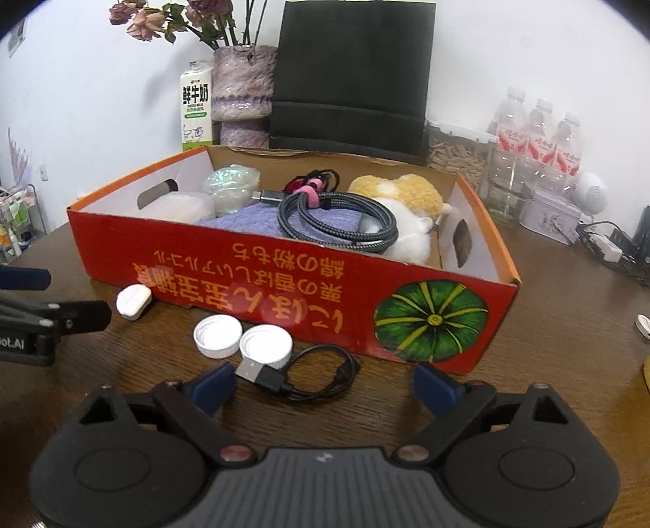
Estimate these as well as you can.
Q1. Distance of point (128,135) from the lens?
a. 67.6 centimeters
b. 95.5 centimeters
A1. a.

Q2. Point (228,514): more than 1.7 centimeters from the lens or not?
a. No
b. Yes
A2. b.

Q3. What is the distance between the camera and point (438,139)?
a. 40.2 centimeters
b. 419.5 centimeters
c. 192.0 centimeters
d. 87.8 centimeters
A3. a.

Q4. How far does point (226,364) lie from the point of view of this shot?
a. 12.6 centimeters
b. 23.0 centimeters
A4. a.

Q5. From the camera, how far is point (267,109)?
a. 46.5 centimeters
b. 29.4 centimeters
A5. a.

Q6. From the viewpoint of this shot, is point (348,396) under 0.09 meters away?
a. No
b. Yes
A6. a.

